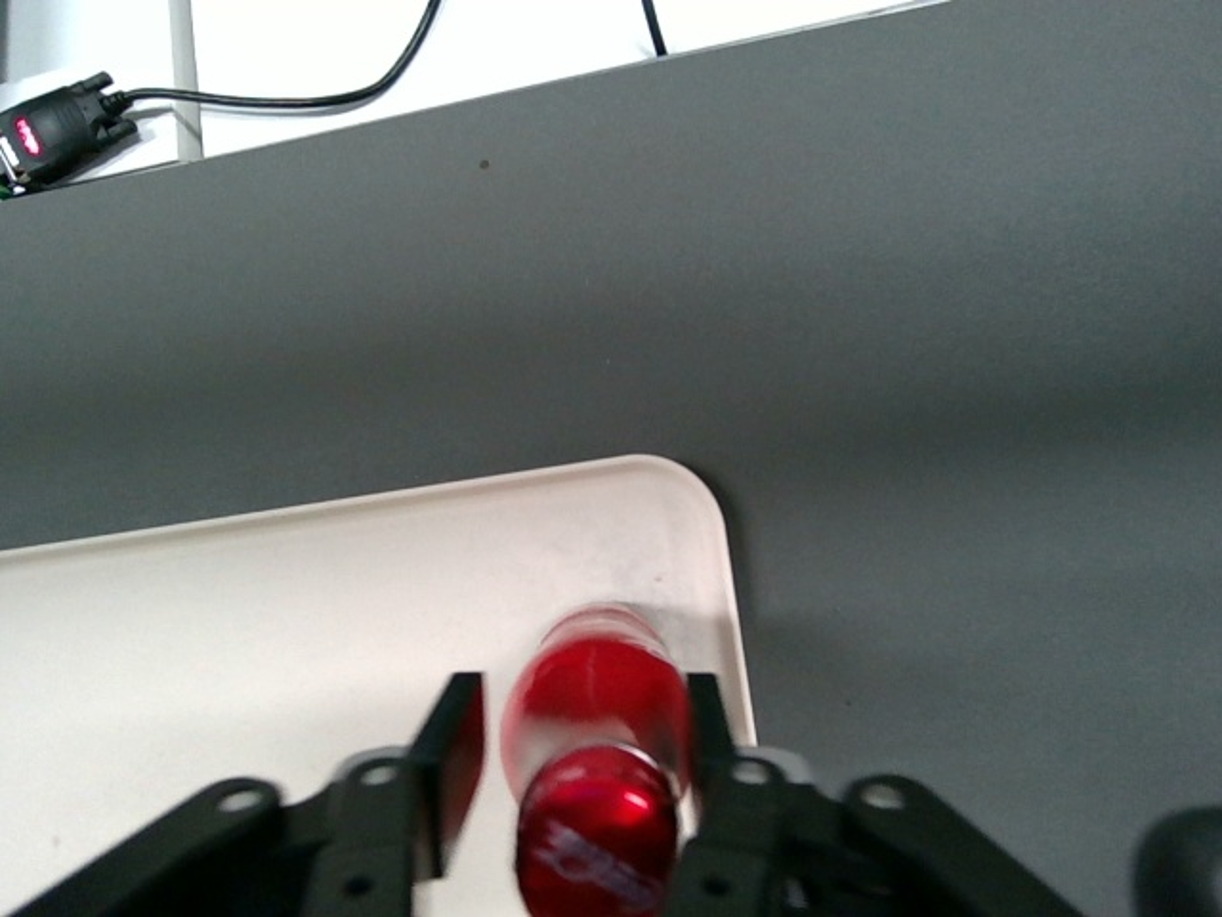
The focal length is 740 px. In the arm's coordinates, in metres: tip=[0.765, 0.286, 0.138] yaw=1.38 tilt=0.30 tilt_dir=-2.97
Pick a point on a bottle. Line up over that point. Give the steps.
Bottle: pixel (594, 715)
Going straight down, the gripper lands at: (573, 712)
Error right in the picture ≈ 0.008 m
Error up in the picture ≈ 0.002 m
Picture right, in the arm's axes = (cos(yaw), sin(yaw)) = (cos(1.38), sin(1.38)) = (0.190, 0.982)
Picture up, in the arm's axes = (-sin(yaw), cos(yaw)) = (-0.982, 0.190)
Move = error right · picture right + error up · picture up = 0.008 · (0.190, 0.982) + 0.002 · (-0.982, 0.190) = (0.000, 0.008) m
Target = tip + move = (0.765, 0.286) + (0.000, 0.008) = (0.765, 0.294) m
Distance to move = √(0.000² + 0.008²) = 0.008 m
Lined up already (within 0.02 m)? 0.008 < 0.02, so yes
